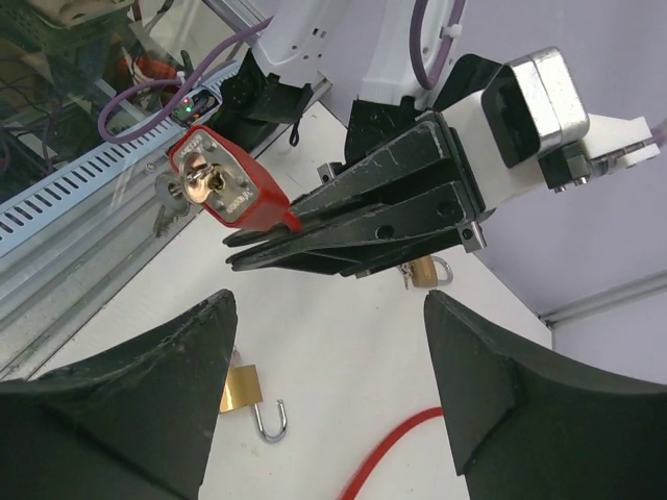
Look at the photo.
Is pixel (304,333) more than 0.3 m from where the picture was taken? Yep.
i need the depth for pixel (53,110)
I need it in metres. It's about 0.823 m away.
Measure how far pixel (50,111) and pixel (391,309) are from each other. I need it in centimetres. I'd say 79.5 cm.
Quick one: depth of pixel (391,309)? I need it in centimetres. Its depth is about 61.2 cm.
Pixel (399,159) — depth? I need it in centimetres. The camera is 20.7 cm from pixel (399,159).
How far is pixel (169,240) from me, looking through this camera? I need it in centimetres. Approximately 45.2 cm.
